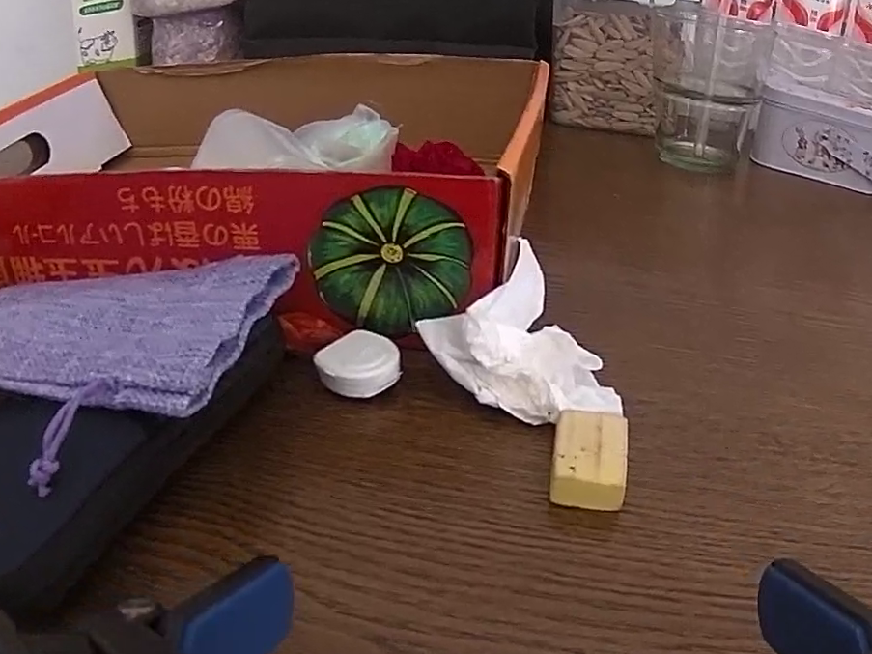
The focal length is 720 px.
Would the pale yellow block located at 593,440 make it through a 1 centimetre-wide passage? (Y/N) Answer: N.
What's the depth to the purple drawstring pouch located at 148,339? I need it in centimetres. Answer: 18.3 centimetres.
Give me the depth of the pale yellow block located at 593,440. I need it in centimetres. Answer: 21.3 centimetres.
